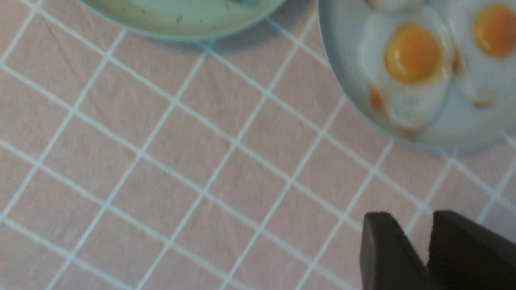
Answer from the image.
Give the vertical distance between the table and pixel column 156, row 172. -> 0 millimetres
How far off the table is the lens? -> 253 millimetres
